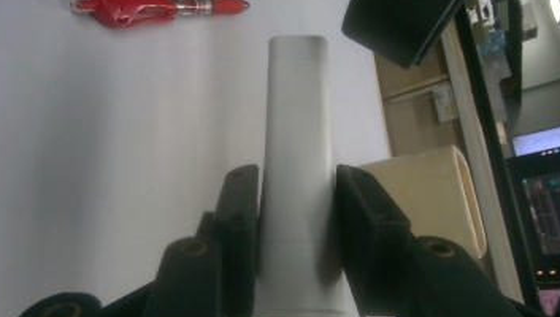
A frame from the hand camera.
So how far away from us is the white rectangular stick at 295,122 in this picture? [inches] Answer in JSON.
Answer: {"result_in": 3.4}
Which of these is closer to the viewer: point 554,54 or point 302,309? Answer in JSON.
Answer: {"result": "point 302,309"}
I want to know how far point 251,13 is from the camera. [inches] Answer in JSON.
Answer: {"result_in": 11.0}
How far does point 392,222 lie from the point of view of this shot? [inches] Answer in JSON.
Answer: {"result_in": 2.5}
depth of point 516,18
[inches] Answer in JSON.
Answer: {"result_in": 112.5}
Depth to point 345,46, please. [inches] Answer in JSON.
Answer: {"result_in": 18.2}
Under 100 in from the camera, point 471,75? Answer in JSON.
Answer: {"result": true}
